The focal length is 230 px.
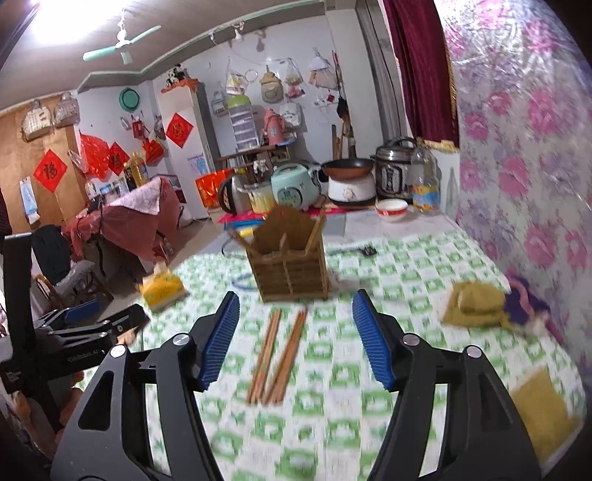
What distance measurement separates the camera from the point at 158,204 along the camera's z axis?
1.72m

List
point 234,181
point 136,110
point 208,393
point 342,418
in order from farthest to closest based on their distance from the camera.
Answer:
point 136,110, point 234,181, point 208,393, point 342,418

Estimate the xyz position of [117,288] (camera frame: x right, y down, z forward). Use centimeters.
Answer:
(-174.6, 50.0, 168.5)

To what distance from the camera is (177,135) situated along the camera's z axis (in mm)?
2236

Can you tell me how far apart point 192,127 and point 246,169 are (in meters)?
0.86

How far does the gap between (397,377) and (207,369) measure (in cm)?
7.1

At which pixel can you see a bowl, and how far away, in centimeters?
[392, 210], 74.3 centimeters

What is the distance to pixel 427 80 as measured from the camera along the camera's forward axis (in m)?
0.68

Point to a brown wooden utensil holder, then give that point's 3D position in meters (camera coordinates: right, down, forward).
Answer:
(291, 265), at (-0.010, 0.054, 0.437)

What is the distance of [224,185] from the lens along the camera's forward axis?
1173 mm

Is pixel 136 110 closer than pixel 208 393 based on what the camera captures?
No

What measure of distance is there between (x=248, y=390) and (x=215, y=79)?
2.98 m

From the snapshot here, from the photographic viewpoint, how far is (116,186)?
1507mm

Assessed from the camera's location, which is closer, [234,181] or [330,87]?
[234,181]

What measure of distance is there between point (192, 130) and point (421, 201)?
7.990 ft

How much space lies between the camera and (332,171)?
93.9 cm

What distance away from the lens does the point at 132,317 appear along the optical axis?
0.15m

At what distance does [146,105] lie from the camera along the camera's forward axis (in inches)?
89.79

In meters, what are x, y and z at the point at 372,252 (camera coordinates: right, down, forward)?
(0.201, 0.041, 0.580)
